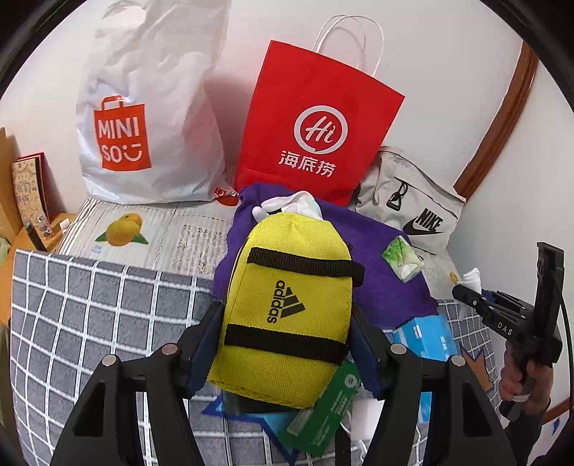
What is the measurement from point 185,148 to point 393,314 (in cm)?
34.8

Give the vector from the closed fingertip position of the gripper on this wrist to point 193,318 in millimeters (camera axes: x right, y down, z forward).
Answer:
(-93, 38, 79)

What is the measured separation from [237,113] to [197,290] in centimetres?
33.9

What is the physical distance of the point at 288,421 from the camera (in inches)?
7.07

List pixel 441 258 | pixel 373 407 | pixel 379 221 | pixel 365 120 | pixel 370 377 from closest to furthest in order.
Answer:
1. pixel 370 377
2. pixel 373 407
3. pixel 365 120
4. pixel 379 221
5. pixel 441 258

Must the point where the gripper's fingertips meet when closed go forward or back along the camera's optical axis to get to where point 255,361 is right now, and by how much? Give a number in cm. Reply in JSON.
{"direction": "back", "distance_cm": 3.7}

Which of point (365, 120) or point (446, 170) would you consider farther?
point (446, 170)

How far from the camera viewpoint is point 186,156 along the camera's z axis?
0.245 meters

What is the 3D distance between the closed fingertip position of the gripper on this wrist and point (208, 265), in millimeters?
174

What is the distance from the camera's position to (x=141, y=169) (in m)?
0.225

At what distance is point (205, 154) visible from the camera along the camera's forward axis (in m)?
0.278

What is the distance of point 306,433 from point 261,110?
41.4 cm

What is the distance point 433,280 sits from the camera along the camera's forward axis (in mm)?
420

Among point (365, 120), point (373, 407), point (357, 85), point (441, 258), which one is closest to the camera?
point (373, 407)

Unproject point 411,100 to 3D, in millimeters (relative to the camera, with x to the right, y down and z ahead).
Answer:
(303, -351, 365)

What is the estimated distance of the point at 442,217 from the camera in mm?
428

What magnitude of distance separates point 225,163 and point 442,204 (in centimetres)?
49.0

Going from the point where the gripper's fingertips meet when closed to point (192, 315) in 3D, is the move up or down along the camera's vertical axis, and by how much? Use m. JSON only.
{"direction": "down", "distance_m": 0.035}

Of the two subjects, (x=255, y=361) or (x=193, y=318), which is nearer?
(x=255, y=361)

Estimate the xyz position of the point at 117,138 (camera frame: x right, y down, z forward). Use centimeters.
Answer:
(-19.7, -13.1, 18.1)

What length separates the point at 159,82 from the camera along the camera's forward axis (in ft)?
0.505

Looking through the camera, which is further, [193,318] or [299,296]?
[193,318]

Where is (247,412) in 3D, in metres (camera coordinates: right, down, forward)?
(-0.027, 0.124, 0.132)

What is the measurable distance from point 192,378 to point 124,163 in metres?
0.272

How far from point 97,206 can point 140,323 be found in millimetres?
228

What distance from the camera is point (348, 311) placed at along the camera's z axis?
0.105 meters

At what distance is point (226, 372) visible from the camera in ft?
0.304
